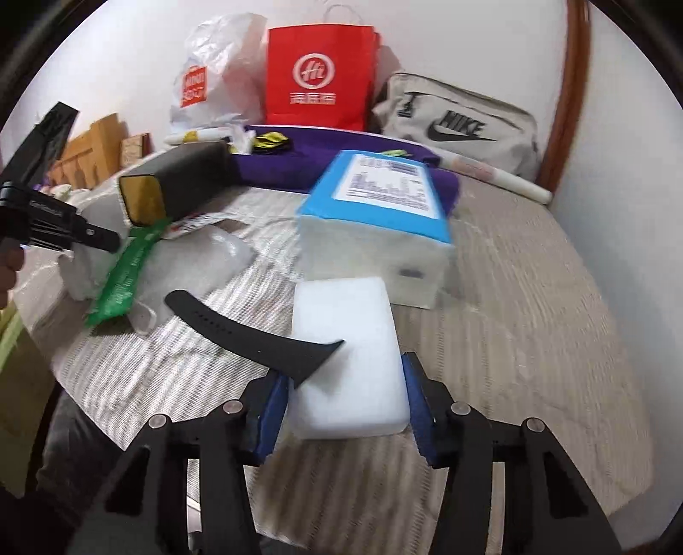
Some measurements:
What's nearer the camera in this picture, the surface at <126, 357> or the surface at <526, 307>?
The surface at <126, 357>, I think.

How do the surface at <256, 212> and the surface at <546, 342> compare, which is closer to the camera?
The surface at <546, 342>, I think.

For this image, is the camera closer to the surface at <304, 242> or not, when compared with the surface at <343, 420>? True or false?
False.

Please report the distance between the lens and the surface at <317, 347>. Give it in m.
0.114 m, roughly.

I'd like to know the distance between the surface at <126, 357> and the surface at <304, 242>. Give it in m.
roughly 0.142 m

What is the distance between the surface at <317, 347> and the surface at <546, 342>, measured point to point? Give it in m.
I get 0.185 m.

